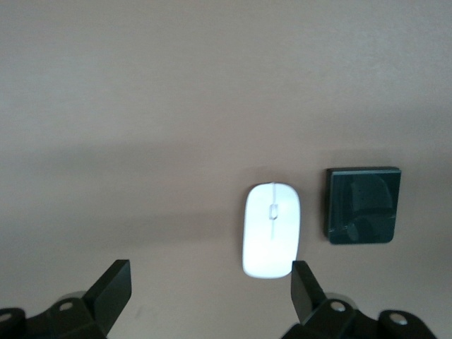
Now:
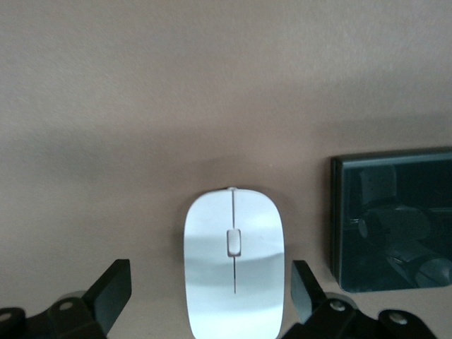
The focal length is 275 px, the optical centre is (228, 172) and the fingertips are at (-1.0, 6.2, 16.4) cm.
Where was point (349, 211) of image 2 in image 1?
[336, 199]
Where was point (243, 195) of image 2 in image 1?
[279, 186]
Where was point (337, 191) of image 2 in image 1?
[330, 187]
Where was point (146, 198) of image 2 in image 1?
[224, 185]
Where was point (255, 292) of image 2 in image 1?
[283, 240]
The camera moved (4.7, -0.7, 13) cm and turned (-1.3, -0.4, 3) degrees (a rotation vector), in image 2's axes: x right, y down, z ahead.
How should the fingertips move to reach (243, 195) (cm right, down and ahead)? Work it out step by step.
Match in image 1: (279, 186)
Lens distortion: small
Corrected for the turn = (279, 186) rotated by (1.3, 0.4, -3) degrees = (281, 177)
Parallax in x = 281 - 243 = 38 px
Pixels from centre = 281 - 228 = 53 px
Depth = (focal length · move right - pixels from centre · move ahead) / parallax = (275 · 4.7 - 53 · 13) / 38 = (1292.5 - 689) / 38 = 603.5 / 38 = 15.9 cm
Right of the camera = (x - centre x) · depth / focal length = (243 - 228) · 15.9 / 275 = 0.9 cm
Down from the camera = (y - centre y) · depth / focal length = (195 - 172) · 15.9 / 275 = 1.3 cm
Offset = (right, down, depth) - fingertips = (0.9, 1.3, 15.9) - (-1.0, 6.2, 16.4) = (1.9, -4.9, -0.5) cm
Between the fingers? no
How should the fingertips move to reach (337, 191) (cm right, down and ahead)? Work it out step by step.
Match in image 1: (330, 187)
Lens distortion: small
Corrected for the turn = (330, 187) rotated by (1.3, 0.4, -3) degrees = (333, 175)
Parallax in y = 175 - 191 = -16 px
Pixels from centre = 175 - 172 = 3 px
Depth = (focal length · move down - pixels from centre · move ahead) / parallax = (275 · (-0.7) - 3 · 13) / (-16) = (-192.5 - 39) / (-16) = -231.5 / (-16) = 14.5 cm
Right of the camera = (x - centre x) · depth / focal length = (337 - 228) · 14.5 / 275 = 5.7 cm
Down from the camera = (y - centre y) · depth / focal length = (191 - 172) · 14.5 / 275 = 1.0 cm
Offset = (right, down, depth) - fingertips = (5.7, 1.0, 14.5) - (-1.0, 6.2, 16.4) = (6.7, -5.2, -1.9) cm
Between the fingers? no
